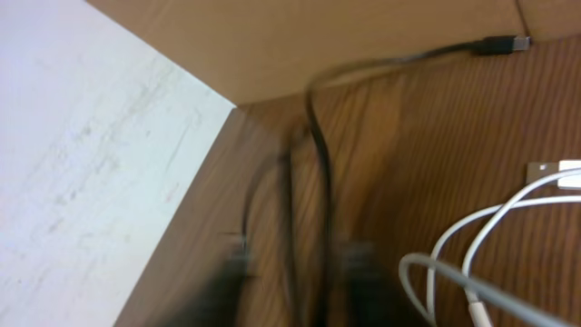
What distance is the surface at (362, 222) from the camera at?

It's 0.213 m away.

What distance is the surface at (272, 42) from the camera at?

It's 0.314 m away.

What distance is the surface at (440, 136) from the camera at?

It's 0.205 m away.

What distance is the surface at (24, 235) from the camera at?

It's 0.356 m away.

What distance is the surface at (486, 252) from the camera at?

It's 0.151 m away.

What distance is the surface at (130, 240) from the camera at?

It's 0.425 m away.

